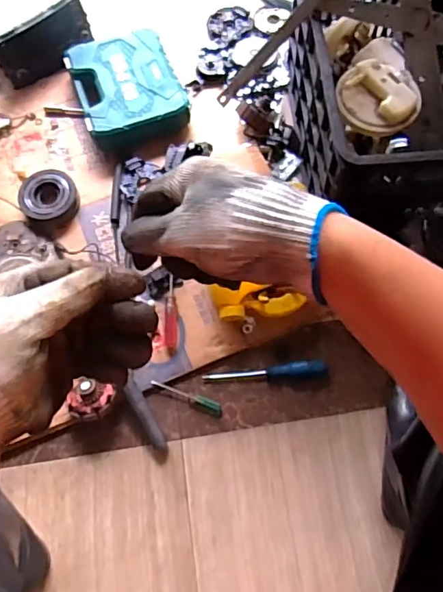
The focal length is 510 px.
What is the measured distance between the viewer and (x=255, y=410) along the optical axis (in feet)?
2.764

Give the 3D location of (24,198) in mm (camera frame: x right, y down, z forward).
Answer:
(-364, -182, 934)

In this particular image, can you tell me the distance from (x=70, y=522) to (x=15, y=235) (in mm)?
495

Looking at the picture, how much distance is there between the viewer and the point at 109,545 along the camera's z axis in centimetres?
78.1

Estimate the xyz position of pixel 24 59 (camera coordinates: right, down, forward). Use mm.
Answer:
(-404, -486, 1015)

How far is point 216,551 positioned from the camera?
0.779 m

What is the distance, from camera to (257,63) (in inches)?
31.49

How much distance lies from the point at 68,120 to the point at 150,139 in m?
0.198

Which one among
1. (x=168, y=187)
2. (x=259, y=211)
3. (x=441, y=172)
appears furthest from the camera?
(x=441, y=172)

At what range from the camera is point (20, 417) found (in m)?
0.287

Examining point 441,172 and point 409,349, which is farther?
point 441,172

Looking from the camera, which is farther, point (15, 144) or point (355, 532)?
point (15, 144)

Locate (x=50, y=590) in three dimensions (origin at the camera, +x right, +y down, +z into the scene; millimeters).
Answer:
(-244, 417, 765)

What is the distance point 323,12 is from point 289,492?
73.3 centimetres

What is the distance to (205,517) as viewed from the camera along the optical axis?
793 mm

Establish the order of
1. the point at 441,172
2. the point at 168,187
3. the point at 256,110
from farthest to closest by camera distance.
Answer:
the point at 256,110, the point at 441,172, the point at 168,187

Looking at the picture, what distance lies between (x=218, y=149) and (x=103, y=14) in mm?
441

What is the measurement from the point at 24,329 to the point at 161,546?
0.611m

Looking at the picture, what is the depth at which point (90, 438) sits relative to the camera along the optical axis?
0.835m

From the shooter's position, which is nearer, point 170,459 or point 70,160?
point 170,459

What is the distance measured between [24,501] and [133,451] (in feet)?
0.570

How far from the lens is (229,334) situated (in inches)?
34.20

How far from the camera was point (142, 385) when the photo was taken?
827mm
